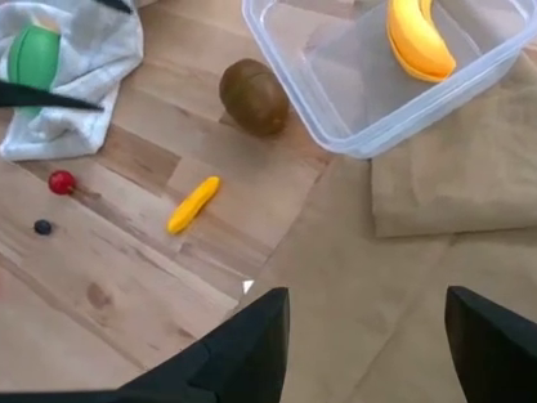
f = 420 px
Prompt: Which of these two is closer to the gripper's fingertips: the yellow banana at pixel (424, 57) or the red berry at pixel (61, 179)?
Response: the yellow banana

Prompt: Which direction, right or left, gets the red berry over to the brown cloth at pixel (504, 175)?
Response: right

Prompt: To get the kiwi to the red berry, which way does it have to go in the frame: down or up?
Response: down

Prompt: Relative to the gripper, is the kiwi positioned on the left or the right in this image?
Response: left

